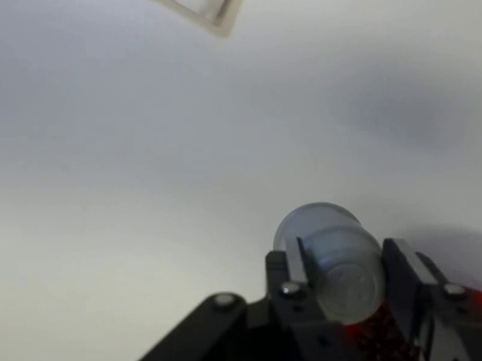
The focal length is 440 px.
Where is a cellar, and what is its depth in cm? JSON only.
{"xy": [336, 248], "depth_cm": 16.1}
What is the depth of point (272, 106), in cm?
34.8
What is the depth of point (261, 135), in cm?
35.4
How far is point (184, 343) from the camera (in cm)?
10.3
